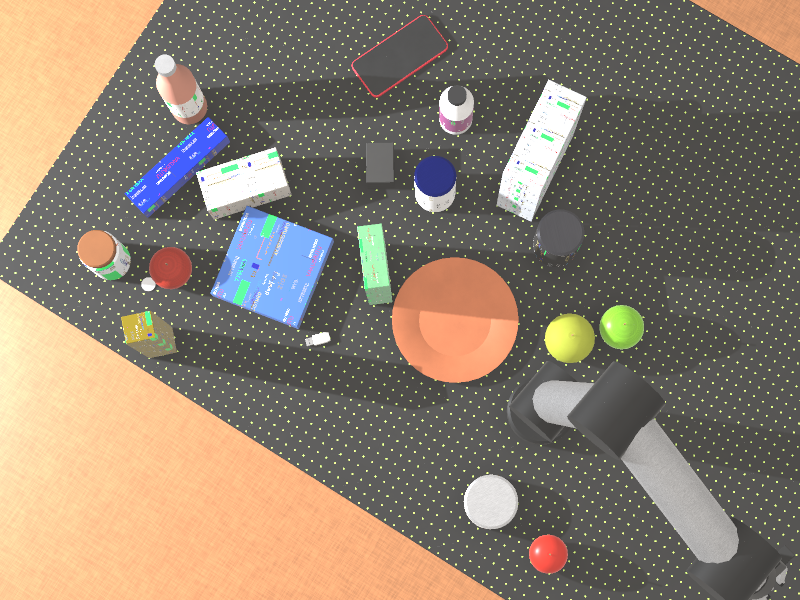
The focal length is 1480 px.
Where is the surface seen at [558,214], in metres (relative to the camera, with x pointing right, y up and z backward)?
(0.248, 0.134, -2.320)

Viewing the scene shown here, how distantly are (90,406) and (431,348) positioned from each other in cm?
109.2

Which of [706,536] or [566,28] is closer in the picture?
[706,536]

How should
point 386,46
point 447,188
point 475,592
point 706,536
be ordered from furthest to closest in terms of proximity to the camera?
1. point 475,592
2. point 386,46
3. point 447,188
4. point 706,536

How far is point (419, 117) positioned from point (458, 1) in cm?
21.1

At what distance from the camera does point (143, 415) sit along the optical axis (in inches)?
125.99

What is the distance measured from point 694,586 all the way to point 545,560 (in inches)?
9.73

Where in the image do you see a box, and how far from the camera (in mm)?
[148, 334], 2228 mm

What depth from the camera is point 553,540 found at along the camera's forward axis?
7.563 ft

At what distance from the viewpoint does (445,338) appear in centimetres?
240.1

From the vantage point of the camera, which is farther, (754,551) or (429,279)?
(429,279)

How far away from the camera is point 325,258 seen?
7.902 feet

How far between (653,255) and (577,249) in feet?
0.551

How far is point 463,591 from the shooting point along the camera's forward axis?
3128 millimetres

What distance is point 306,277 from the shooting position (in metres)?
2.394

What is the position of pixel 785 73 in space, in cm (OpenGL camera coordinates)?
(63.9, 37.5, -246.0)

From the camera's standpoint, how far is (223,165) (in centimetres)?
238.4

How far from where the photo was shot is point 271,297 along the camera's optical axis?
239.0 centimetres
